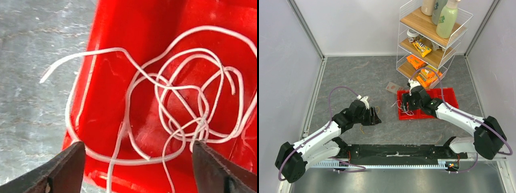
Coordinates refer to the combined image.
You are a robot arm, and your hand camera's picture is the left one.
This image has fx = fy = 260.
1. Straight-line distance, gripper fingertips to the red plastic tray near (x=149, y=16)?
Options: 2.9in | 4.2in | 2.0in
4.2in
